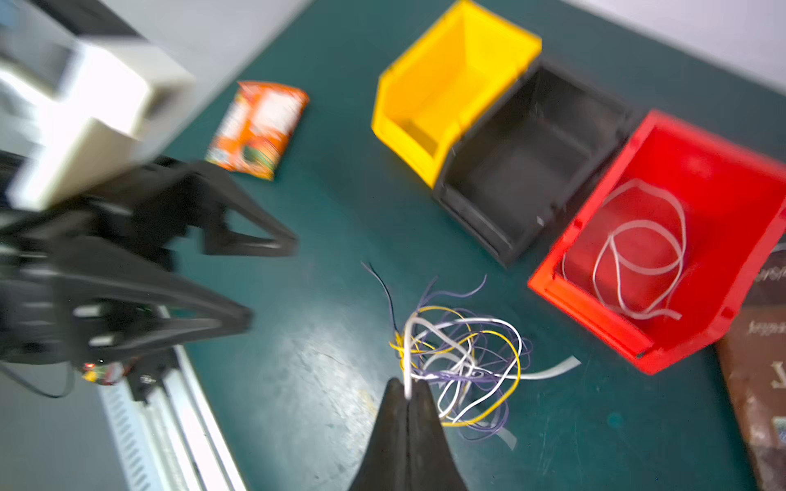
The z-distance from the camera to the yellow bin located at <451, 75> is 38.4 centimeters.
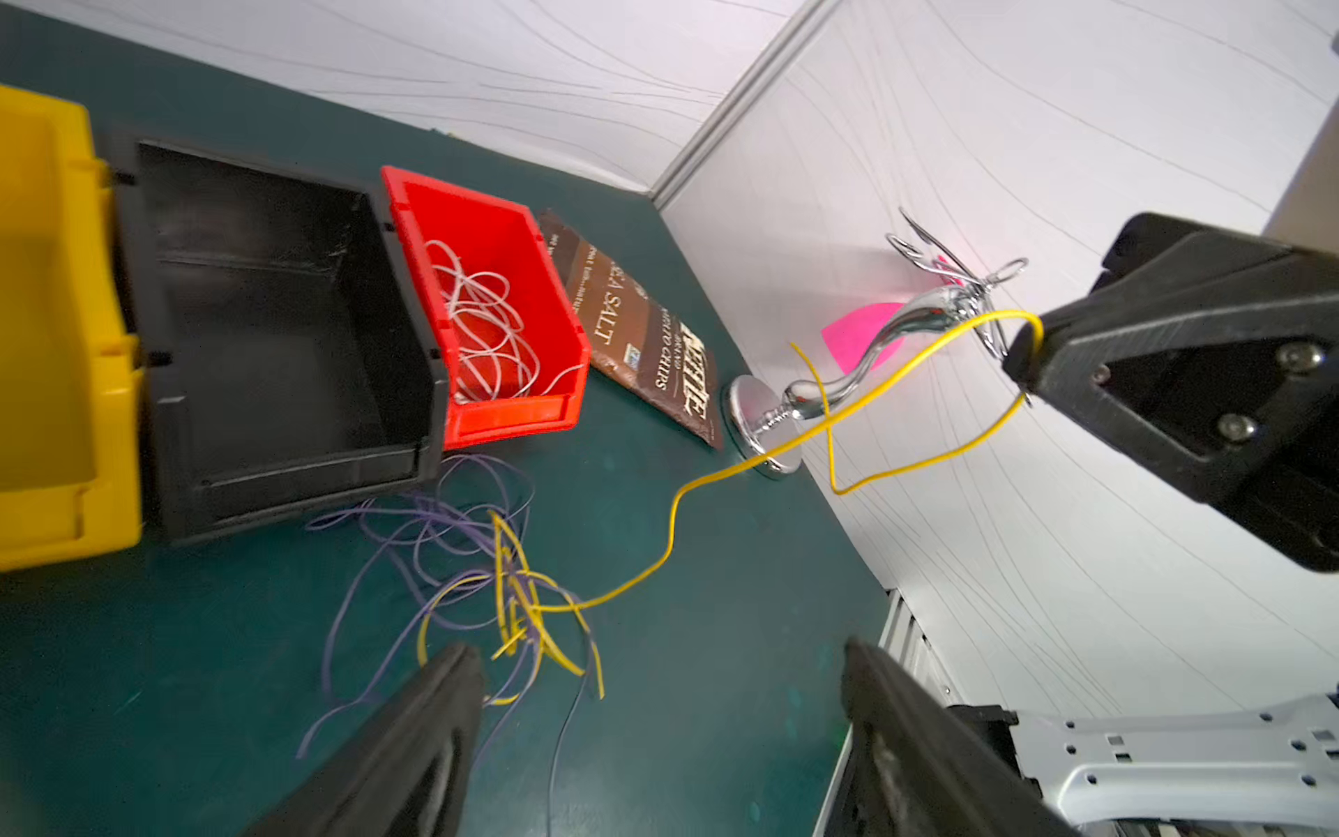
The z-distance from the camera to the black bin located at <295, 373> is 28.9 centimeters.
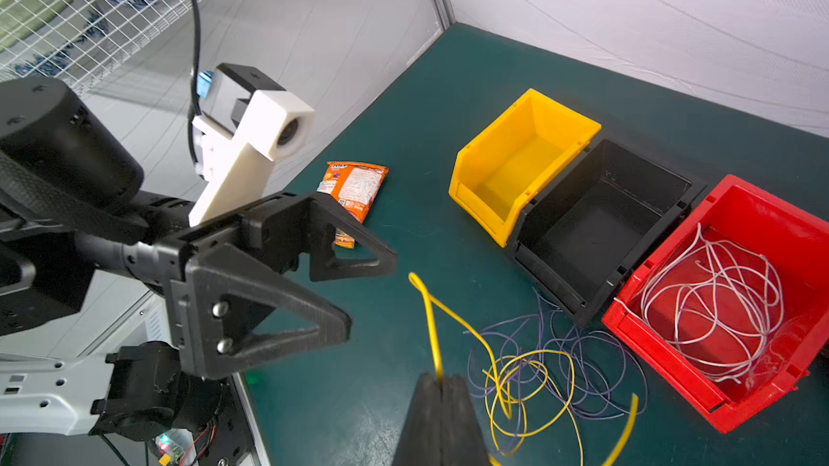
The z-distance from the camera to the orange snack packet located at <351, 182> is 58.0 centimeters.
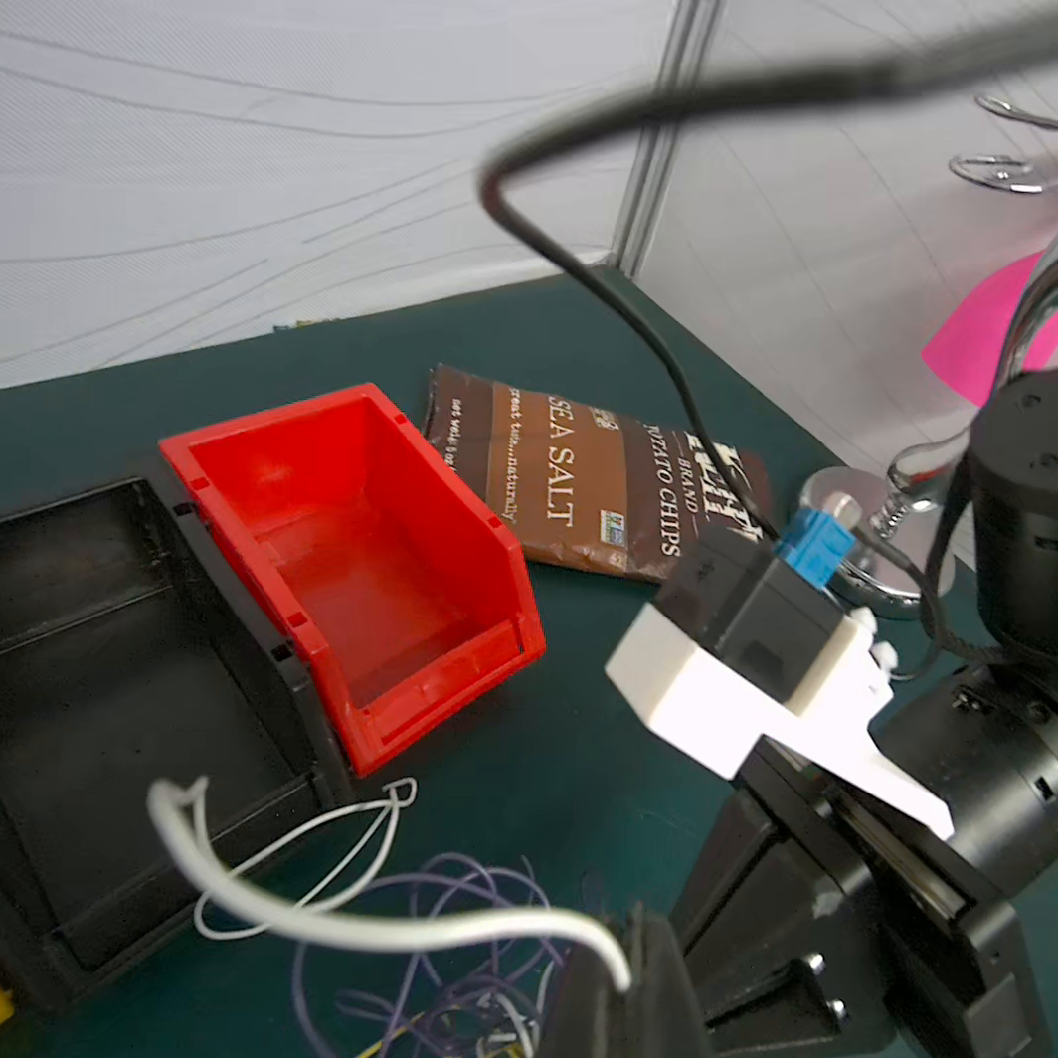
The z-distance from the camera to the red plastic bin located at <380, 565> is 41.2 centimeters.
